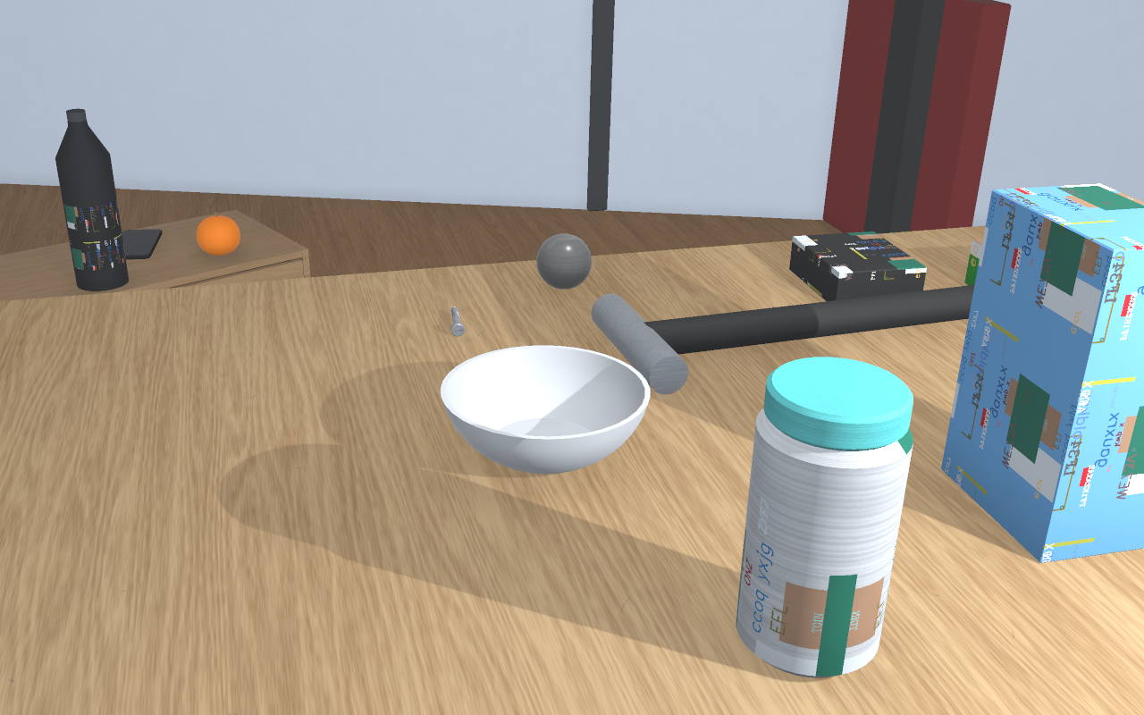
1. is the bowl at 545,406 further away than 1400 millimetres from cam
No
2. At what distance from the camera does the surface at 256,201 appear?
Roughly 4145 millimetres
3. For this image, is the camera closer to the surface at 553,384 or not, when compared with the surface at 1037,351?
No
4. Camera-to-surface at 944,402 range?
Roughly 725 millimetres
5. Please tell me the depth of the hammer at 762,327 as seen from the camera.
Roughly 783 millimetres
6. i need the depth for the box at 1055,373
Roughly 542 millimetres
